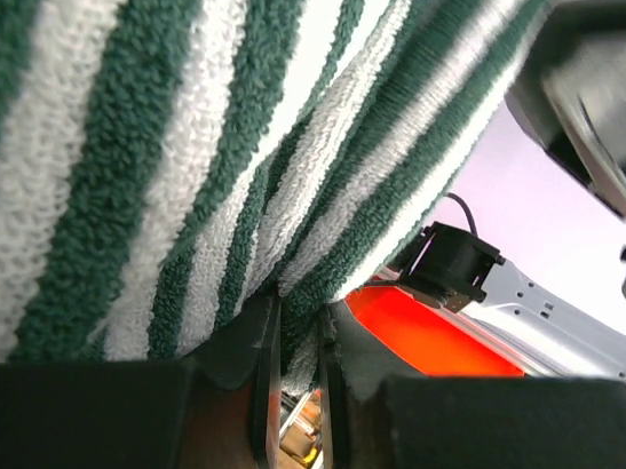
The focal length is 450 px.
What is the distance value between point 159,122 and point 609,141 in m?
0.140

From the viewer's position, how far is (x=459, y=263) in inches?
18.62

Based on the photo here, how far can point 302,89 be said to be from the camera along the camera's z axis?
93mm

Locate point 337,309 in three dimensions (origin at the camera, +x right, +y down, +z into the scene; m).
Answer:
(0.006, 0.019, 0.112)

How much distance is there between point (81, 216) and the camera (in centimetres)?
7.2

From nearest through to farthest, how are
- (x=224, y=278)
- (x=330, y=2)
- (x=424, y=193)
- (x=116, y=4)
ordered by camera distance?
(x=116, y=4) < (x=330, y=2) < (x=224, y=278) < (x=424, y=193)

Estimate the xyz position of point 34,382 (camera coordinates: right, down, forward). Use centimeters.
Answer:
(-2.1, 1.1, 3.3)

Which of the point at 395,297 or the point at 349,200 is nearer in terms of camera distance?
the point at 349,200

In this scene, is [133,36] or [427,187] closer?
[133,36]

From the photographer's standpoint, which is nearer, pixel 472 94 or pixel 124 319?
pixel 124 319

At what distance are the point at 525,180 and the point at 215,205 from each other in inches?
28.61

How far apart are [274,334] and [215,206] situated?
0.035 meters

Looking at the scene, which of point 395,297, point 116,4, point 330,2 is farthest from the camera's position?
point 395,297

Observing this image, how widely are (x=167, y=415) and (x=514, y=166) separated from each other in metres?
0.768

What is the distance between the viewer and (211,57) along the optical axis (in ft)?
0.239

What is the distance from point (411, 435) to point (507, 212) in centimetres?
78.0

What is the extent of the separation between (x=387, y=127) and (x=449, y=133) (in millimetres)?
18

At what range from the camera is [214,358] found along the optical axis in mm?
77

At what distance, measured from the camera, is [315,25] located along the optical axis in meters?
0.085

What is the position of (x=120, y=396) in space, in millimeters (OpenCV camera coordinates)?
(-14, 12, 33)

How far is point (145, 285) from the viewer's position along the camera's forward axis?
8.9 centimetres

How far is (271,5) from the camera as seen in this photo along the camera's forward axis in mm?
75

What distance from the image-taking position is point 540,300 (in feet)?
1.486
